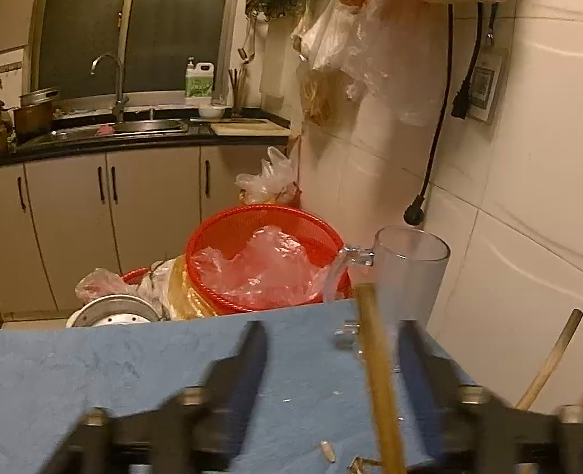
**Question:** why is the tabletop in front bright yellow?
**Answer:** the tabletop isn't yellow, it's blue.

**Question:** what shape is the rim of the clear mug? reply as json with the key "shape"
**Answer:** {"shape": "round"}

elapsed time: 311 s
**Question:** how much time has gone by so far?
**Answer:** 311 seconds have gone by so far.

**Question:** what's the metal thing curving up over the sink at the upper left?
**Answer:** a faucet

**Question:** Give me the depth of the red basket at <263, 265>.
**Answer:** 62.0 cm.

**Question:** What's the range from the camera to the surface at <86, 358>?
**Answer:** 32.4 cm.

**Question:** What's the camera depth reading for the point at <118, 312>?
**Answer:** 70.6 cm.

